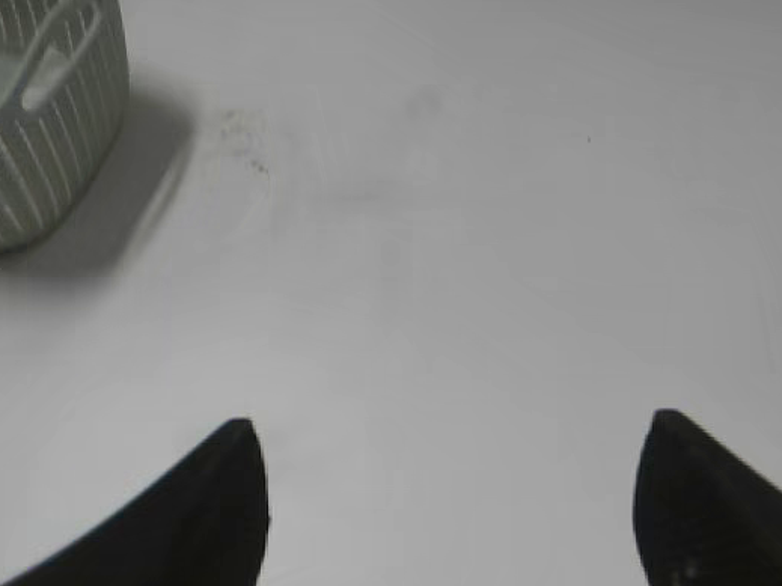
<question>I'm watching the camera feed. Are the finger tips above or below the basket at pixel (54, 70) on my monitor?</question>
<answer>The finger tips appear below the basket at pixel (54, 70) in the photo.</answer>
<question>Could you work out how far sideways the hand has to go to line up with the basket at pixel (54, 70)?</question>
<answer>Something like 17.9 centimeters left.</answer>
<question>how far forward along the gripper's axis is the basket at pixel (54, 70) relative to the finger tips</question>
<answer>Still 26.5 centimeters.</answer>
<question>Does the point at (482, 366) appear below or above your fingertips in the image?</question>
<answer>The point at (482, 366) appears above the fingertips in the image.</answer>
